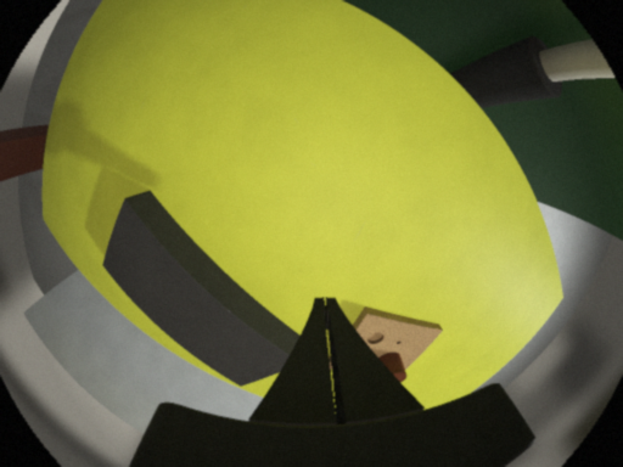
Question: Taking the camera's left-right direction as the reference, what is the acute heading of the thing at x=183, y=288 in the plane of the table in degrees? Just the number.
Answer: 48

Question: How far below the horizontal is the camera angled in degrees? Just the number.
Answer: 70

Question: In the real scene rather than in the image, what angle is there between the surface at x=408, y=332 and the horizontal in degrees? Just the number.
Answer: 0

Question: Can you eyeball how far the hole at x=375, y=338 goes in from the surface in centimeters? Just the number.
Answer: 0.6

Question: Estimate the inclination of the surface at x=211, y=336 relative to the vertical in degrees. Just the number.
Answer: 90

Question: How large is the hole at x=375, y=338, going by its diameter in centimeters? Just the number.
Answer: 2.1

